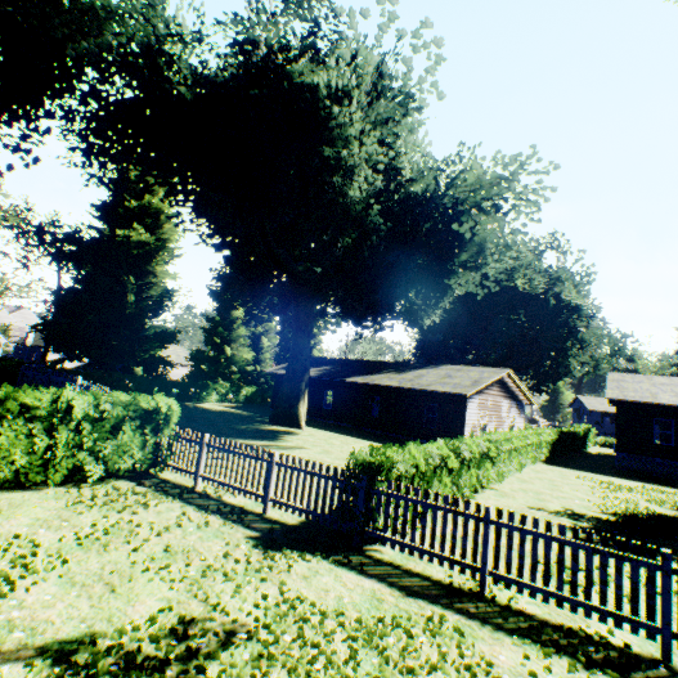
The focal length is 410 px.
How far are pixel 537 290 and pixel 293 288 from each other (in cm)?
2380

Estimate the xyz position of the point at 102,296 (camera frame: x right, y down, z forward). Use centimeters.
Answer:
(-2277, -429, 4111)

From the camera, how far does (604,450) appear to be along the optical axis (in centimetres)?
4031

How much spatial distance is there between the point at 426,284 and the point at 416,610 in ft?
73.6

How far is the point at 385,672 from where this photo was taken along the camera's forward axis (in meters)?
4.77

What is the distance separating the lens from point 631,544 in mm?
6060

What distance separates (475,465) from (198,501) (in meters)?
8.68

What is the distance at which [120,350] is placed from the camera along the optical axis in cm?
4036

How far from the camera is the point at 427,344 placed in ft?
167

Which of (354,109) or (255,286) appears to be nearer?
(354,109)

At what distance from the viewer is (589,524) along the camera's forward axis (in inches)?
480

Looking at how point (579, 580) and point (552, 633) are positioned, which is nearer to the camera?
point (552, 633)

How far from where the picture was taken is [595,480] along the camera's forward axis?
2067 cm

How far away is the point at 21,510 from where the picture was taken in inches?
337

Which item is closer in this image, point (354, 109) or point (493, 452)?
point (493, 452)

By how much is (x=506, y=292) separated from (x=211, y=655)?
4001 cm

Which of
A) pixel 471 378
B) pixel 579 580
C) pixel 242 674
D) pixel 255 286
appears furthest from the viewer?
pixel 255 286

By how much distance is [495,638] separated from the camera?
576cm

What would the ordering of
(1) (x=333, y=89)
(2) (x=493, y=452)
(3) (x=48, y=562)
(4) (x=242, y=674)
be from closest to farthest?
(4) (x=242, y=674) → (3) (x=48, y=562) → (2) (x=493, y=452) → (1) (x=333, y=89)

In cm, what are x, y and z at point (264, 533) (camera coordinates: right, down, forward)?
(-147, 390, 870)

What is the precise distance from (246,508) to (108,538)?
3.11m

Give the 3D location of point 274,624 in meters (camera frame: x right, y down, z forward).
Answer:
(-0.80, 3.65, 5.59)

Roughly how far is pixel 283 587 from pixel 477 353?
140ft
